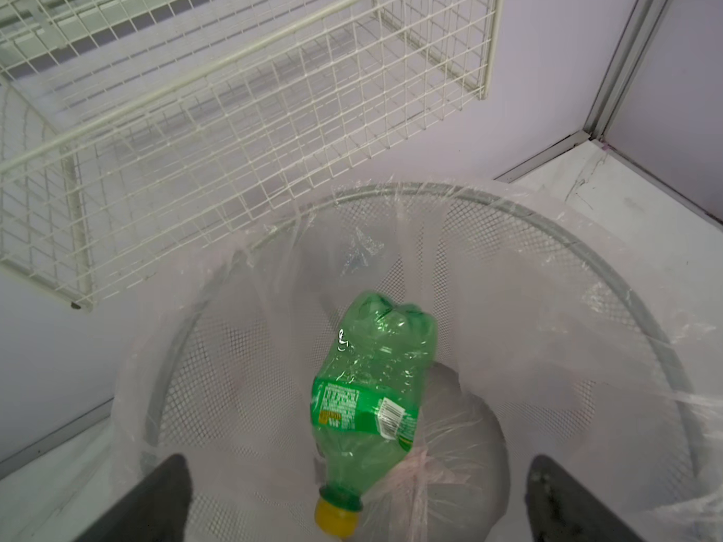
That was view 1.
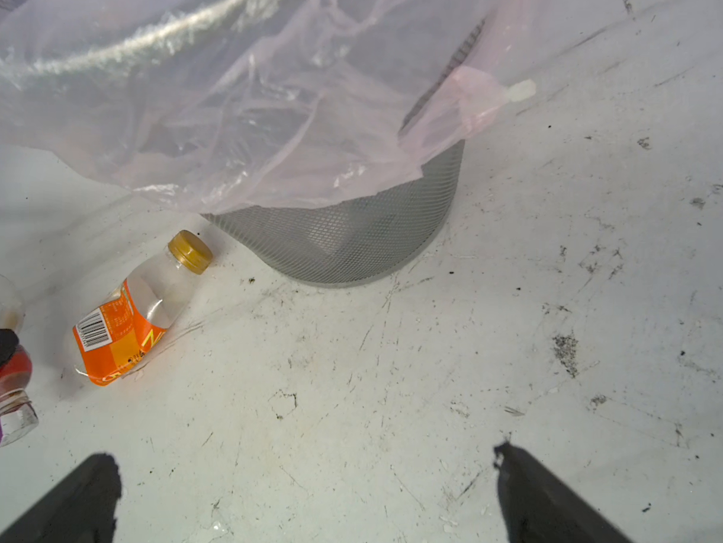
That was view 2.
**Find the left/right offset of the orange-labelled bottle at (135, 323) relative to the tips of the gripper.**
Left by 15.0 centimetres.

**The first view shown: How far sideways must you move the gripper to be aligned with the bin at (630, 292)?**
Right by 13.7 centimetres.

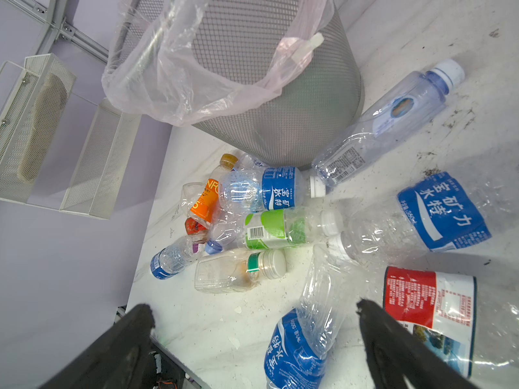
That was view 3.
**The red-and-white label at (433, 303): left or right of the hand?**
Right.

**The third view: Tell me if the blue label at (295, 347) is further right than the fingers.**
Yep.

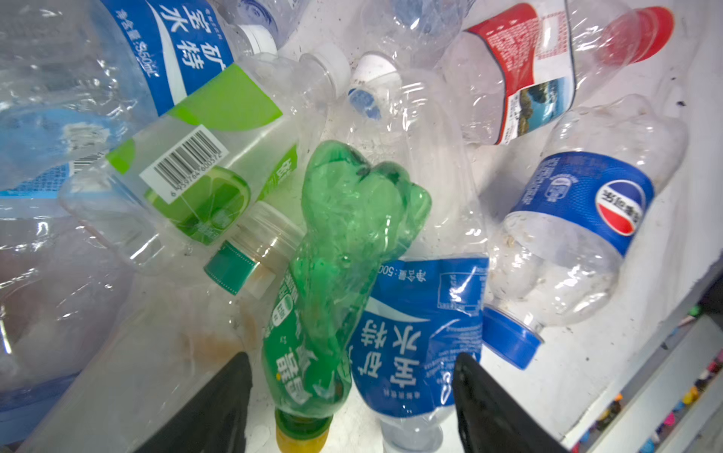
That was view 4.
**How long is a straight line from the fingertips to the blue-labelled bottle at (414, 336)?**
3.9 centimetres.

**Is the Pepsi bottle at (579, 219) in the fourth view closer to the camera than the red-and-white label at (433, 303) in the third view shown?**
Yep.

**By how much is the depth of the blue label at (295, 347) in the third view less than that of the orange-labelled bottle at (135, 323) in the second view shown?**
11.7 centimetres.

